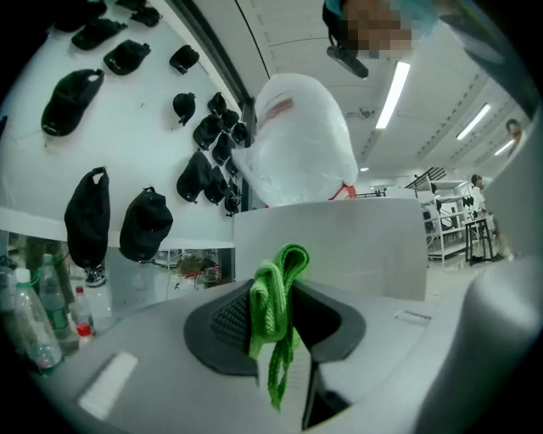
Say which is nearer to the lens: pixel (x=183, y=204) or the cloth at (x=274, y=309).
Looking at pixel (x=183, y=204) and the cloth at (x=274, y=309), what sits nearer the lens is the cloth at (x=274, y=309).

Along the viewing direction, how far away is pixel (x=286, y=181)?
Pixel (x=286, y=181) appears at a camera distance of 22.0 cm.

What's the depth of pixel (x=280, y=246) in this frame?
The range from the camera to pixel (x=280, y=246) is 15.9 cm.

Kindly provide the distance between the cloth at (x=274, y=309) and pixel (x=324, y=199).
distance from the cloth at (x=274, y=309) to pixel (x=324, y=199) is roughly 18.8 cm

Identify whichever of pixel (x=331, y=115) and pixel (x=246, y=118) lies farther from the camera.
Seen from the camera, of pixel (x=331, y=115) and pixel (x=246, y=118) the further one is pixel (x=246, y=118).

